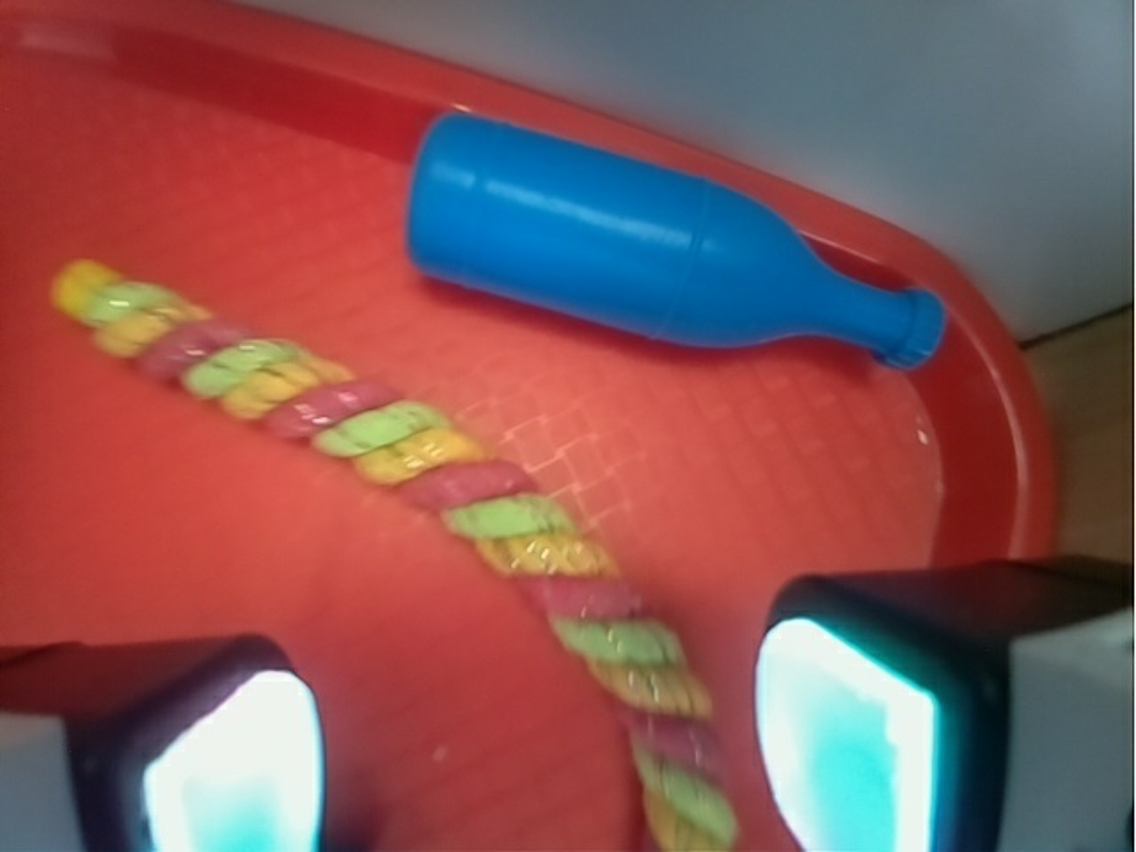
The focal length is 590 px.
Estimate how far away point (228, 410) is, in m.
0.122
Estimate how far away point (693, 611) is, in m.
0.124
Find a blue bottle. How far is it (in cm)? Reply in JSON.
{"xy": [529, 217], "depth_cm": 10.7}
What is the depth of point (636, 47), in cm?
10.8
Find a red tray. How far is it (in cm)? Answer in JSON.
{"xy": [219, 151], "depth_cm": 13.2}
